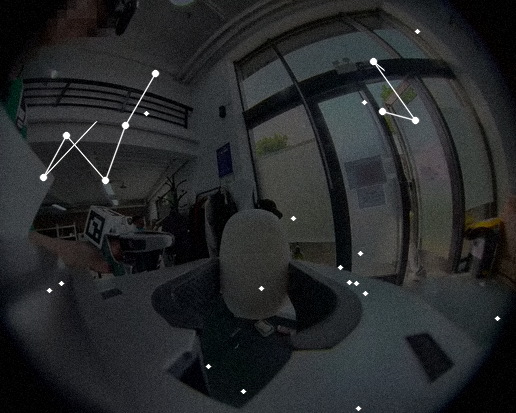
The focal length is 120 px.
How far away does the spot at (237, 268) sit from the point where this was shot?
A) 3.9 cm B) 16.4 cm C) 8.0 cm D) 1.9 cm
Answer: C) 8.0 cm
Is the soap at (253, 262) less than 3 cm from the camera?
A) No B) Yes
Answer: A) No
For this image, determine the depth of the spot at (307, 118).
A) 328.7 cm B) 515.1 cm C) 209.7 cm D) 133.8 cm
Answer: D) 133.8 cm
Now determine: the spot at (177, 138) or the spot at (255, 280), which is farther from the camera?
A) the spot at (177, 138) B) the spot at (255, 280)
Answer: A) the spot at (177, 138)
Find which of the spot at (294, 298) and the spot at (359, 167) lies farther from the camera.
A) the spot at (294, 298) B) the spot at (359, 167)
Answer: B) the spot at (359, 167)
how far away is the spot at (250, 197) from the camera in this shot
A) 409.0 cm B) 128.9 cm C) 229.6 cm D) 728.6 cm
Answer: B) 128.9 cm
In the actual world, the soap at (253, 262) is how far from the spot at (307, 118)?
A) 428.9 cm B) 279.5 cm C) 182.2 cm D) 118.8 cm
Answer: C) 182.2 cm
